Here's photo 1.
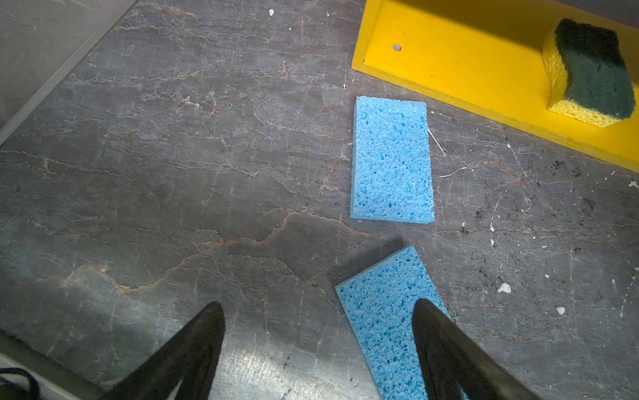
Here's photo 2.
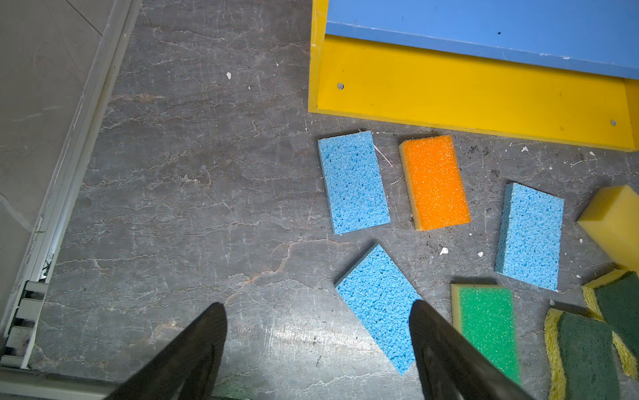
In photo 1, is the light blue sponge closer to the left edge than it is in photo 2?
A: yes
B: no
A
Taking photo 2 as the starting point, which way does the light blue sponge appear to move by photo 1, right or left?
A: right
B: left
B
